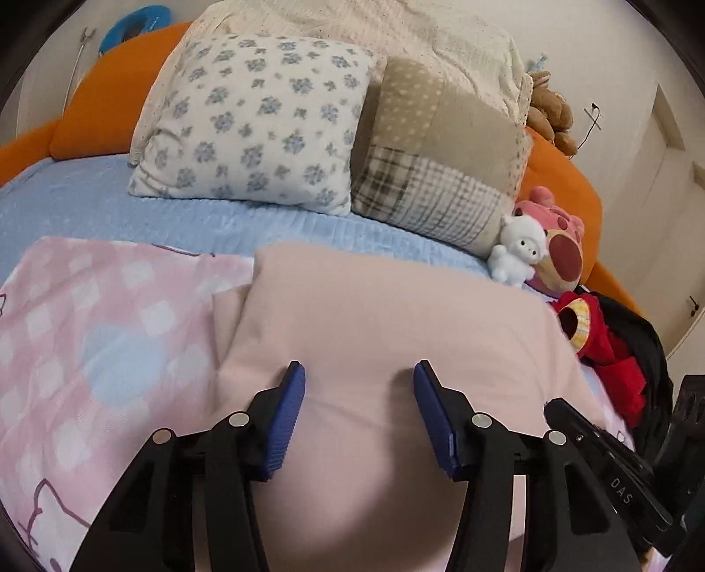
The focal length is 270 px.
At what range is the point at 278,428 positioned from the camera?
0.258 feet

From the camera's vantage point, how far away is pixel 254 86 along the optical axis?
1.020 ft

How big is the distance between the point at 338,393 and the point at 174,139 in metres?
0.456

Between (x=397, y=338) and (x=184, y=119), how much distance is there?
1.508 ft

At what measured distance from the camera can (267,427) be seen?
75 millimetres

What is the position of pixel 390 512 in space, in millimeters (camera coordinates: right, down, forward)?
(14, 80, 81)

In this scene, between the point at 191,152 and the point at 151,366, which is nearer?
the point at 151,366

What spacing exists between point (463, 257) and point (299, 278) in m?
0.487

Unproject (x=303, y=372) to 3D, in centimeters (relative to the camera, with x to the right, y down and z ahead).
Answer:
(-2.4, 3.1, 12.1)

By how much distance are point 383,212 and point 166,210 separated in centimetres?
39.1

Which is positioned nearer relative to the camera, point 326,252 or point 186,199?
point 326,252

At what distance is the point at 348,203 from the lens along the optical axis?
49.1 centimetres

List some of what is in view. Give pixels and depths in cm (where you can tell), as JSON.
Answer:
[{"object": "floral pillow", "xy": [256, 123], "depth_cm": 33.3}, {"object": "patchwork pillow", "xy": [441, 167], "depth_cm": 43.7}, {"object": "light blue sheet", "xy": [88, 207]}, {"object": "pink plush", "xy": [560, 247], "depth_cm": 54.8}, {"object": "pink checked blanket", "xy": [110, 335]}, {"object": "white plush", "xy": [518, 255], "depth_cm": 51.6}]

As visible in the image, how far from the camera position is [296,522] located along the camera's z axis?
0.073 meters

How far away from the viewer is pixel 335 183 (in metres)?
0.435

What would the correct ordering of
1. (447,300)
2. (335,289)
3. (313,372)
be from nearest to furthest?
(313,372), (335,289), (447,300)

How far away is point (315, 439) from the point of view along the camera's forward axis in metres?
0.100

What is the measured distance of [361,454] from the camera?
0.100m
